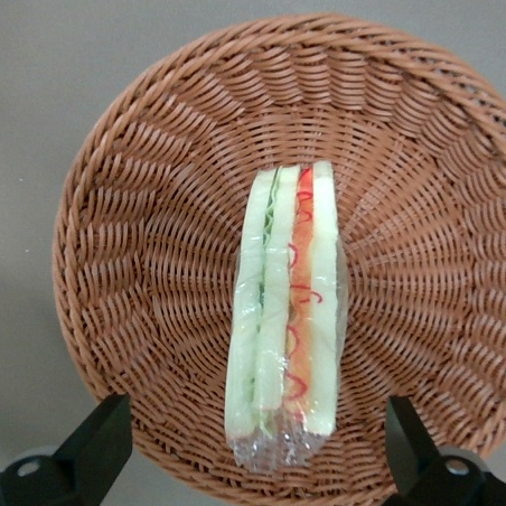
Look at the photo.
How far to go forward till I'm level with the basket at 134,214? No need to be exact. About 13 centimeters
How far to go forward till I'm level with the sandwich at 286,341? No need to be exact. About 3 centimeters
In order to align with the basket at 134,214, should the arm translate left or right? Left
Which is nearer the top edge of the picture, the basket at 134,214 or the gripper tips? The basket at 134,214
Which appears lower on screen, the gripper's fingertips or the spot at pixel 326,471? The spot at pixel 326,471
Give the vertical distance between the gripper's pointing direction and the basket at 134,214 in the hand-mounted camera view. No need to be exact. 6 centimeters up
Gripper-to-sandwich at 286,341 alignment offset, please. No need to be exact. 1 centimeter right and 1 centimeter up
